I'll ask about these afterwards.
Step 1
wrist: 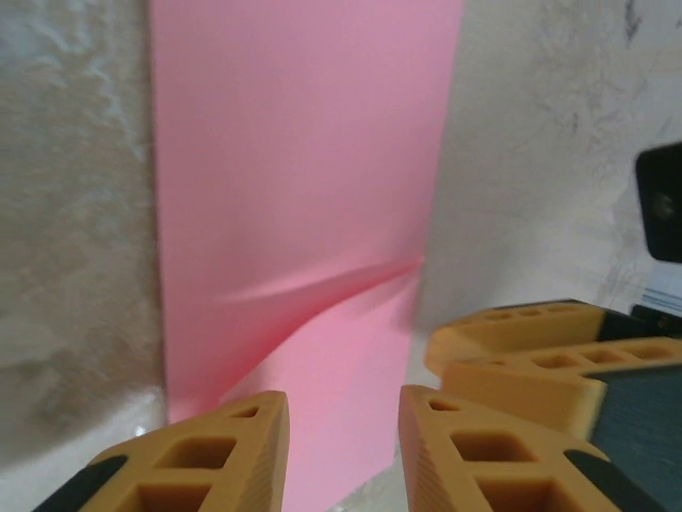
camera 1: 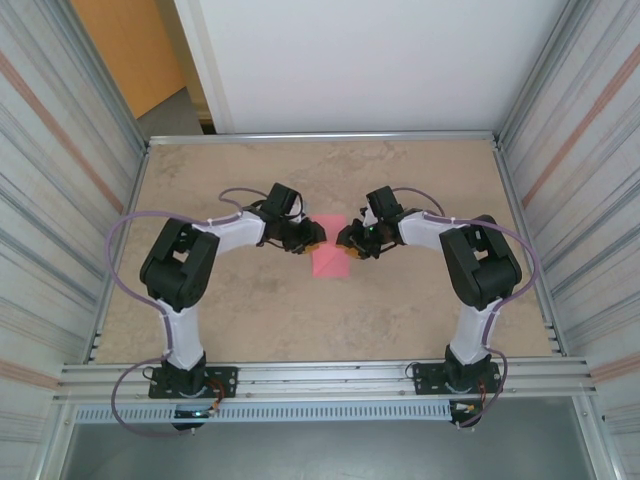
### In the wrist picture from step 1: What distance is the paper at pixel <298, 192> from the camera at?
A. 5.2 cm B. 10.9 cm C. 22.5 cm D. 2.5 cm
B.

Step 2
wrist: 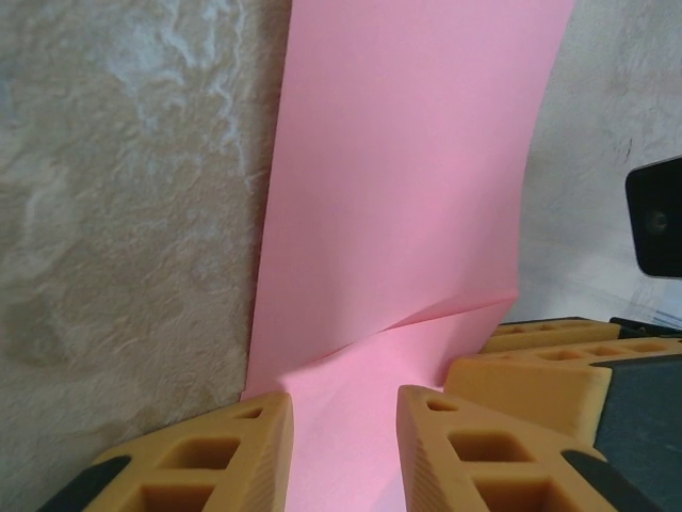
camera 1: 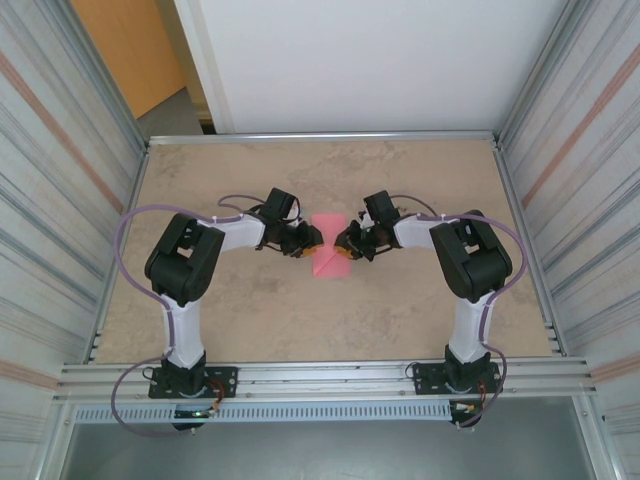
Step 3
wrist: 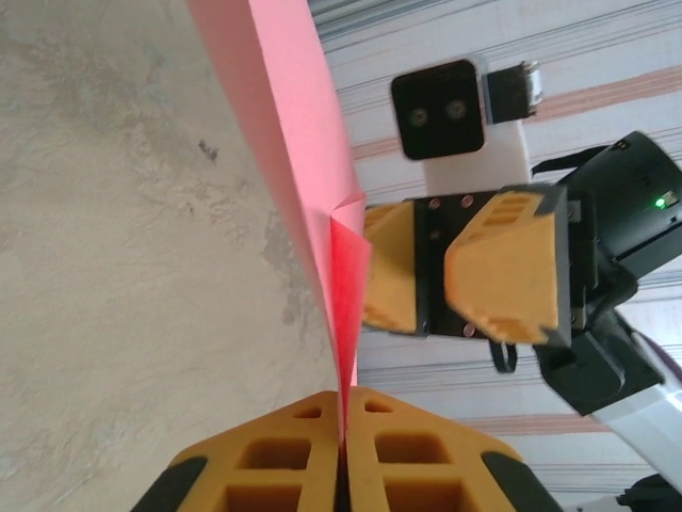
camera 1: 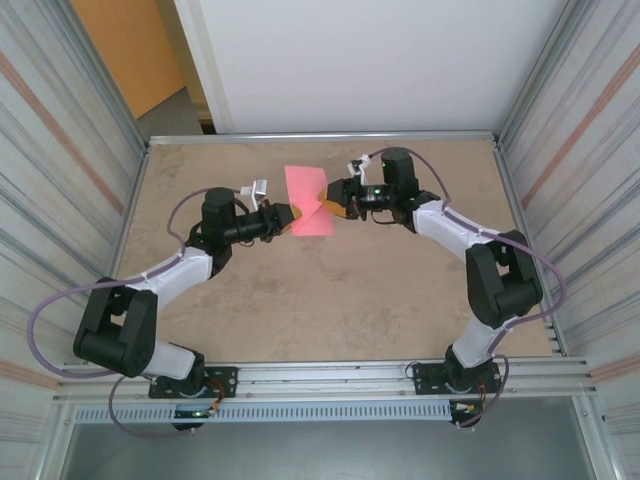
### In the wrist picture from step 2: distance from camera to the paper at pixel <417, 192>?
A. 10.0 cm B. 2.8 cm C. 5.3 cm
A.

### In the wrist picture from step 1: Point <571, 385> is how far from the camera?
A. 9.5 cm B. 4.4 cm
A.

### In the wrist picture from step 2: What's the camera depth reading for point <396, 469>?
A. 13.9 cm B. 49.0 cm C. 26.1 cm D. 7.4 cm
A.

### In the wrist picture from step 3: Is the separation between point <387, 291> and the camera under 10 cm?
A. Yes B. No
B.

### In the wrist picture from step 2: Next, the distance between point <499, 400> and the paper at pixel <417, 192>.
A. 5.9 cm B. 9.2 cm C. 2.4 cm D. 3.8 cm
A.

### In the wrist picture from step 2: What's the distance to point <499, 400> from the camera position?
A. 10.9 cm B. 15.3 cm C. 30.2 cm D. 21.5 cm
A.

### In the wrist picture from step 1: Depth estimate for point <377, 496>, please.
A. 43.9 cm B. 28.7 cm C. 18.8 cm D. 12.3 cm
C.

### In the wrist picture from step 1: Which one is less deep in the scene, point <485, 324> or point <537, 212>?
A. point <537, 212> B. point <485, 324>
B.

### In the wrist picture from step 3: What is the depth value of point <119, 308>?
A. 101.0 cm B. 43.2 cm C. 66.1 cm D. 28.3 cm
D.

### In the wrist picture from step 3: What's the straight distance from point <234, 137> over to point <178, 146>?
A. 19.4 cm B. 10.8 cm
B.

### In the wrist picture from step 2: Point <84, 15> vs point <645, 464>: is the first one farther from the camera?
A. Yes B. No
B.

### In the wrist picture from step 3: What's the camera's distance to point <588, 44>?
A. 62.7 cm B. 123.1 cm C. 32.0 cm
A.

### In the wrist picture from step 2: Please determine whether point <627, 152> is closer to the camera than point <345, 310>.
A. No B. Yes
A.

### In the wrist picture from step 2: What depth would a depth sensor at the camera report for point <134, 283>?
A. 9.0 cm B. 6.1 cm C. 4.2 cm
B.

